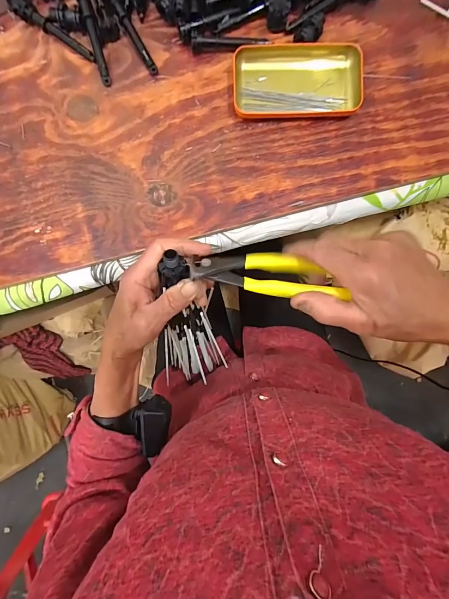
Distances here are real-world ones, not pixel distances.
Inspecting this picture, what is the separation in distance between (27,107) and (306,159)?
339 mm

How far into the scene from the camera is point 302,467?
0.211 metres

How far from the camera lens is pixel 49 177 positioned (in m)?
0.365

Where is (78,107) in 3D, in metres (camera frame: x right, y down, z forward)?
(-0.175, -0.230, 0.367)

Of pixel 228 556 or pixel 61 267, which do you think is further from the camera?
pixel 61 267

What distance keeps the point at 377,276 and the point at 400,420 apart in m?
1.292

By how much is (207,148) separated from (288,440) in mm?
321

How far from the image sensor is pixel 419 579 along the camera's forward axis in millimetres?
148

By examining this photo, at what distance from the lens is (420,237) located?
0.519 metres

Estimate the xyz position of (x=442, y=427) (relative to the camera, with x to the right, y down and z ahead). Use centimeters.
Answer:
(87.2, 51.3, 122.6)

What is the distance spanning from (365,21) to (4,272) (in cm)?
52.4

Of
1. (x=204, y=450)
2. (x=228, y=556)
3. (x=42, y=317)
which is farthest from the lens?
(x=42, y=317)

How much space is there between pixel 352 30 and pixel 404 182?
19.1cm

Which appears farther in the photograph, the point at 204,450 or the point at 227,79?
the point at 227,79

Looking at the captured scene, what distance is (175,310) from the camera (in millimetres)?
281

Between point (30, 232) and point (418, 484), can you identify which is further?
point (30, 232)

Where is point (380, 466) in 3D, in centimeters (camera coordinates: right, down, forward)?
(10.6, 11.4, 20.9)

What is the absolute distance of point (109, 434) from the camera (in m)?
0.331

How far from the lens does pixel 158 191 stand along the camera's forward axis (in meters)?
0.364

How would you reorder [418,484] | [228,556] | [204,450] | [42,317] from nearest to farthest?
[228,556]
[418,484]
[204,450]
[42,317]

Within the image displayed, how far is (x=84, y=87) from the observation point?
1.207 ft

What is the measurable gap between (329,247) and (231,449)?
183mm

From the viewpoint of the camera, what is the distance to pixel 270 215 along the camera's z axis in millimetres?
363
